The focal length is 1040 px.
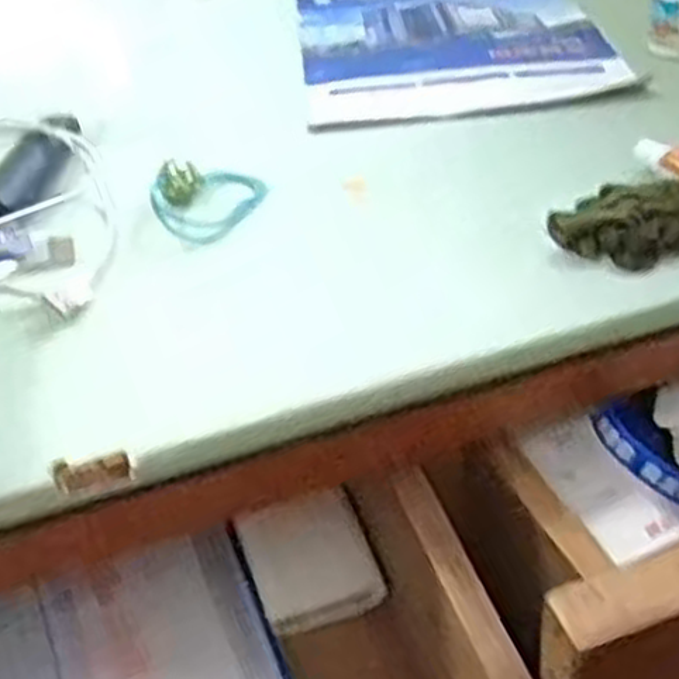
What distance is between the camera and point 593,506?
1.528 feet

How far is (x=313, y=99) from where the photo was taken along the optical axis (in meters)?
0.648

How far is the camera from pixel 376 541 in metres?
0.531

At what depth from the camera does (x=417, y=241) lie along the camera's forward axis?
1.662 feet

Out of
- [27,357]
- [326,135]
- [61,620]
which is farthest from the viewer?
[326,135]

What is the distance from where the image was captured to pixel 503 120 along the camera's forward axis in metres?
0.585

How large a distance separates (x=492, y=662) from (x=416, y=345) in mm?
136

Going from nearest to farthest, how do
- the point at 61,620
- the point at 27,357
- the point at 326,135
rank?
the point at 27,357, the point at 61,620, the point at 326,135

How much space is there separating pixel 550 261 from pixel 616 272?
0.103 feet

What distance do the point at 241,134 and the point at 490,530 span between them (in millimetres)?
278

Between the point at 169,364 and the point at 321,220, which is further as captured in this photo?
the point at 321,220

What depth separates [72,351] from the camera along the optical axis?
444mm

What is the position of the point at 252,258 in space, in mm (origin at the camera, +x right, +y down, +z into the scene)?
(-42, -40, 506)

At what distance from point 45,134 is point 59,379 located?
20.5cm

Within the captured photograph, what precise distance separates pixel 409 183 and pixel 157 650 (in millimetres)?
260

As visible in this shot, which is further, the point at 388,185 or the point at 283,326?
the point at 388,185

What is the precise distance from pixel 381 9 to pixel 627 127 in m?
0.288

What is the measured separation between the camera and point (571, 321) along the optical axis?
45.0 centimetres

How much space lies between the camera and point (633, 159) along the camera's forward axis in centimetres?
52.8

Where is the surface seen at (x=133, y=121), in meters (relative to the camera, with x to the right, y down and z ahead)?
(-0.130, -0.137, 0.646)

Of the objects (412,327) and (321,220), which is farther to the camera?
(321,220)

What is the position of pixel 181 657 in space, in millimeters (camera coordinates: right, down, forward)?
(-73, 146, 487)

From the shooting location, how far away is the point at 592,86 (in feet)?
2.037
